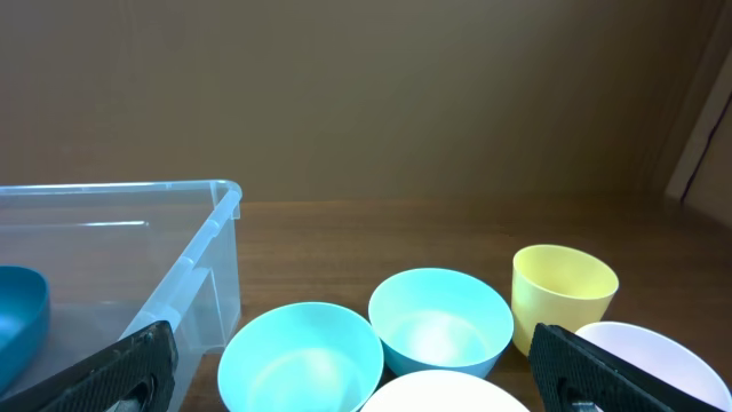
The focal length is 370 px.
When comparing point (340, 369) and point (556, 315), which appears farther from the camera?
point (340, 369)

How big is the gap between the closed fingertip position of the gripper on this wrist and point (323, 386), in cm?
23.5

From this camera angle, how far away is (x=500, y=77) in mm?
569

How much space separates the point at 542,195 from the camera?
0.65 m

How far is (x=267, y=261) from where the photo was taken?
1.540 feet

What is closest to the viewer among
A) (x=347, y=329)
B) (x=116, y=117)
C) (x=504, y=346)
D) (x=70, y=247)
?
(x=504, y=346)

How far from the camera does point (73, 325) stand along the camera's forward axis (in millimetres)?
358

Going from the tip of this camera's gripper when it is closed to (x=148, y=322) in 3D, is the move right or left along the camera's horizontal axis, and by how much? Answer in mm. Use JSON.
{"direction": "left", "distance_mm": 101}

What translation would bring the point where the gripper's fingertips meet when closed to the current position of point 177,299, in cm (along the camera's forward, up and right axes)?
(10.5, -1.6, -10.0)

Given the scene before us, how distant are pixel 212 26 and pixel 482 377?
54.0 cm

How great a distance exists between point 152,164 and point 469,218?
513 mm

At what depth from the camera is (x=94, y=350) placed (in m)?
0.33

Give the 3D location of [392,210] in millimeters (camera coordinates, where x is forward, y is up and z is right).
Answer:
(599, -9, 49)

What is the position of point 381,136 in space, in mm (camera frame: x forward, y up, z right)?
(600, 109, 30)

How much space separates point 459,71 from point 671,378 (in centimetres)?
45.8

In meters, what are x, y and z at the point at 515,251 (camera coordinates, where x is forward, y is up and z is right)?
(0.484, -0.061, 0.200)

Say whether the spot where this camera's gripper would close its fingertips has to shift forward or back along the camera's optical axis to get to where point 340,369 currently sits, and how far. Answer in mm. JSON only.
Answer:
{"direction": "forward", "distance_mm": 217}

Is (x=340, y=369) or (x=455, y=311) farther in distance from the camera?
(x=455, y=311)

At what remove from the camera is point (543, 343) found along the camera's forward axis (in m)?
0.09

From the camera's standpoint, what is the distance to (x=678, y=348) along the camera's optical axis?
0.752ft

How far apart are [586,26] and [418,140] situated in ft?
0.97

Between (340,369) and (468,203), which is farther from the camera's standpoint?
(468,203)

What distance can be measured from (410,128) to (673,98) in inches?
17.02

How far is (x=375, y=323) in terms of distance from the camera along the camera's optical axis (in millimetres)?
319

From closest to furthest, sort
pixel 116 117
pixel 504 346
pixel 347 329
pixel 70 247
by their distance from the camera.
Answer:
pixel 504 346, pixel 347 329, pixel 70 247, pixel 116 117

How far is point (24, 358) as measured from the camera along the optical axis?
0.28 metres

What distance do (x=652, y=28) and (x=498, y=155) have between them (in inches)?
11.17
